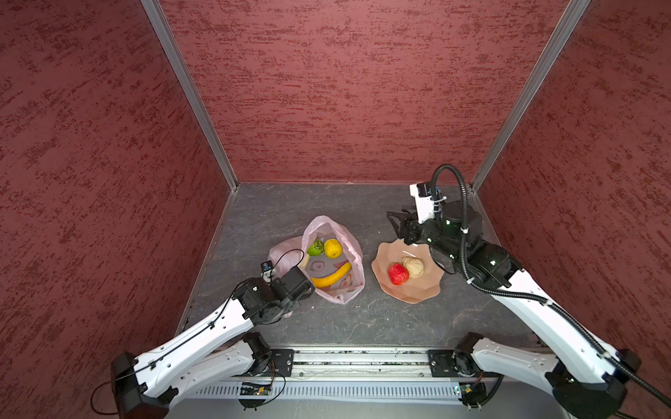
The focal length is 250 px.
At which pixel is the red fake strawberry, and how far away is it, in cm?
(398, 274), 86.9 cm
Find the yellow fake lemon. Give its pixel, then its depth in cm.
(332, 247), 94.0 cm
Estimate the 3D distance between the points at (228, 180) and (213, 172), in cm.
13.7
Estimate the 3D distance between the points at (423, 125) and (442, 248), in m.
0.649
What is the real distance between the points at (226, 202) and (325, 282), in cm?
66.6
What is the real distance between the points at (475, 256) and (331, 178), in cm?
85.5
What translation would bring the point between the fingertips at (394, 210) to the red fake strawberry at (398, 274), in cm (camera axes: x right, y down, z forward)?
5.3, 22.3, 20.0
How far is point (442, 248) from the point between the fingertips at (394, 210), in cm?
17.5
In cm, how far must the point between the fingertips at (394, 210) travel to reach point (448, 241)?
18.0
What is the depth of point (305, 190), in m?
1.213
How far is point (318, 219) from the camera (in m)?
0.814
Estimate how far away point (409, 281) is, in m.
0.906
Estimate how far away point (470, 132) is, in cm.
105.0
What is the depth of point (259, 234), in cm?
105.5
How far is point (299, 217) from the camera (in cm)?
110.7
